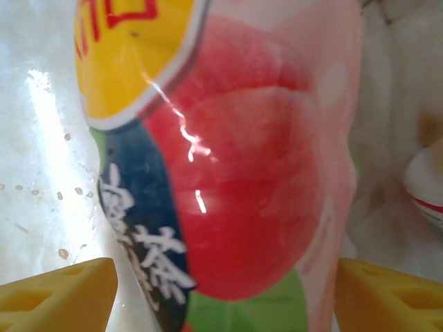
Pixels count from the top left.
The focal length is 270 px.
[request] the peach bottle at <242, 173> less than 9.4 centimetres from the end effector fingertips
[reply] Yes.
